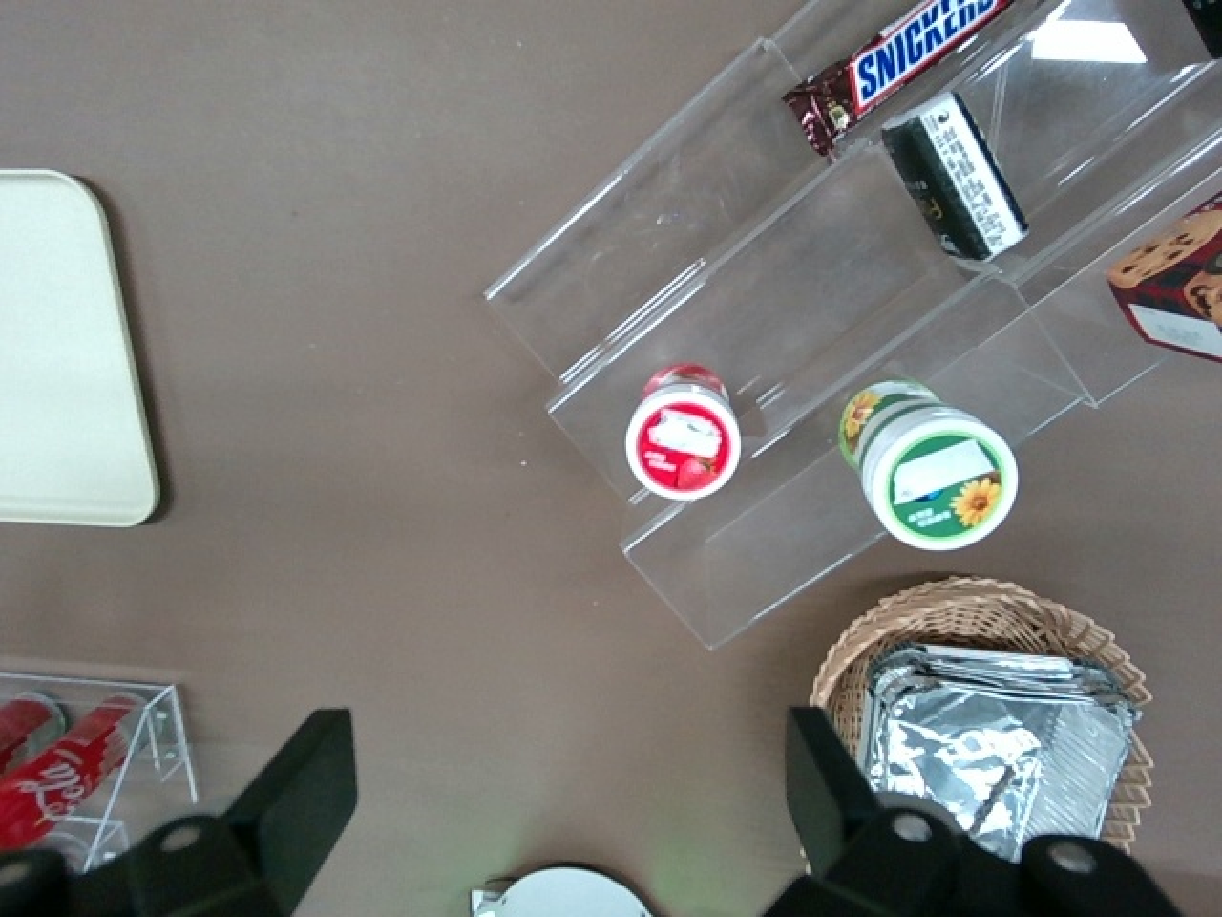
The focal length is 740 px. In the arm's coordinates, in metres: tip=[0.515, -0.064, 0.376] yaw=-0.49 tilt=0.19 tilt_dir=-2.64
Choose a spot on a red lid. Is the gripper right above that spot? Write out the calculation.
Red lid: pixel (680, 432)
Spot straight below the gripper: (646, 447)
Gap right in the picture: about 0.016 m
Gap up in the picture: about 0.008 m
Picture right, in the arm's axes = (cos(yaw), sin(yaw)) = (cos(-0.49), sin(-0.49)) = (0.882, -0.471)
Picture up, in the arm's axes = (-sin(yaw), cos(yaw)) = (0.471, 0.882)
Move = gap right * picture right + gap up * picture up = 0.016 * (0.882, -0.471) + 0.008 * (0.471, 0.882) = (0.018, 0.000) m
Goal = tip + move = (0.515, -0.064) + (0.018, 0.000) = (0.533, -0.064) m
Distance to move = sqrt(0.018^2 + 0.000^2) = 0.018 m
Lined up (within 0.02 m)? 0.018 < 0.02, so yes
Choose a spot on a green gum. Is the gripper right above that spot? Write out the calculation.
Green gum: pixel (936, 467)
Spot straight below the gripper: (646, 447)
Gap right in the picture: about 0.116 m
Gap up in the picture: about 0.011 m (measured in the arm's xy plane; from this camera angle, the point appears below the landing spot)
Picture right, in the arm's axes = (cos(yaw), sin(yaw)) = (cos(-0.49), sin(-0.49)) = (0.882, -0.471)
Picture up, in the arm's axes = (-sin(yaw), cos(yaw)) = (0.471, 0.882)
Move = gap right * picture right + gap up * picture up = 0.116 * (0.882, -0.471) + 0.011 * (0.471, 0.882) = (0.107, -0.045) m
Goal = tip + move = (0.515, -0.064) + (0.107, -0.045) = (0.622, -0.109) m
Distance to move = sqrt(0.107^2 + (-0.045)^2) = 0.116 m
Lined up (within 0.02 m)? 0.116 >= 0.02, so no
